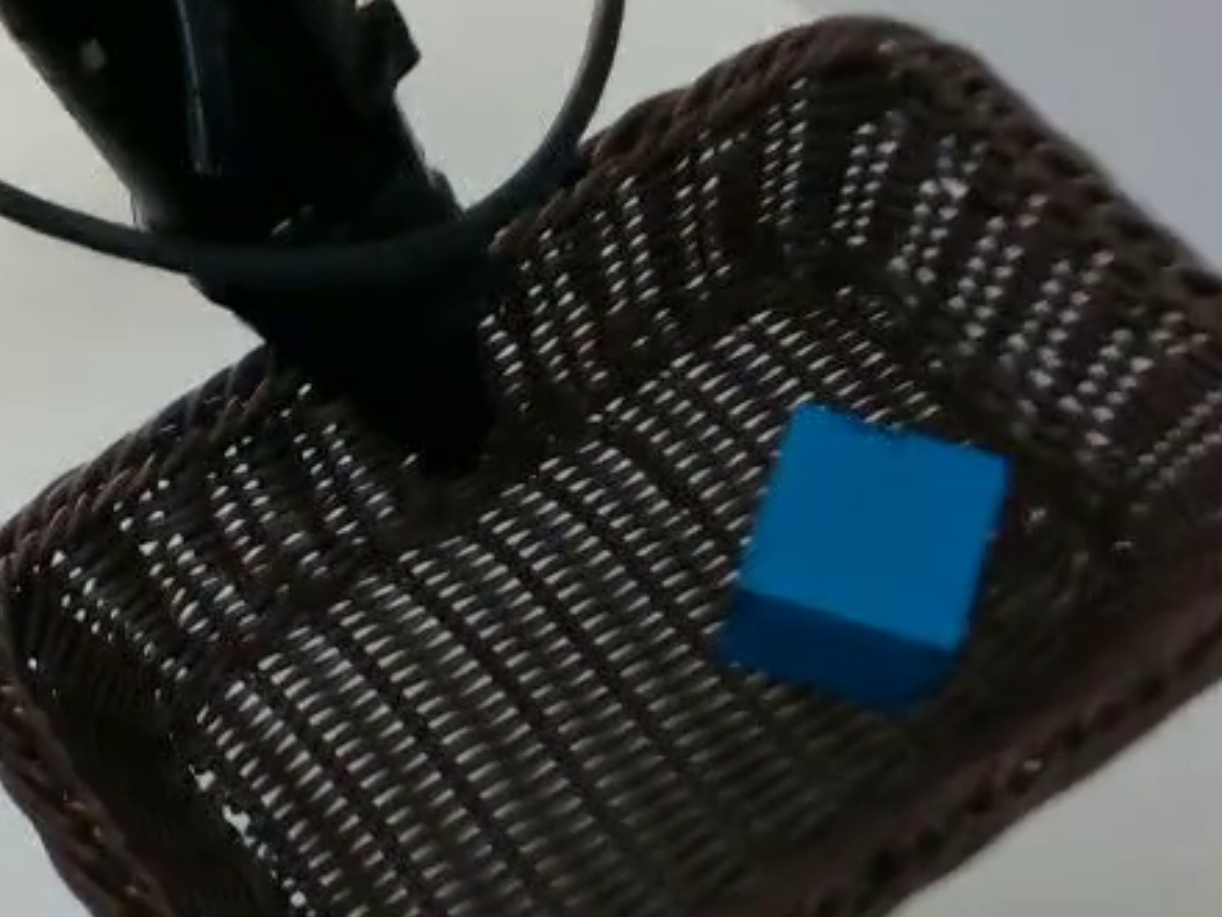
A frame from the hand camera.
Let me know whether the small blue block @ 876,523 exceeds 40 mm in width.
Yes
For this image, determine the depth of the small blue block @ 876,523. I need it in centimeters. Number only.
39.9
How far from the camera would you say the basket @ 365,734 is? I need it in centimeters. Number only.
50.6
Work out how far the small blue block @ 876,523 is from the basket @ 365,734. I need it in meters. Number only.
0.173
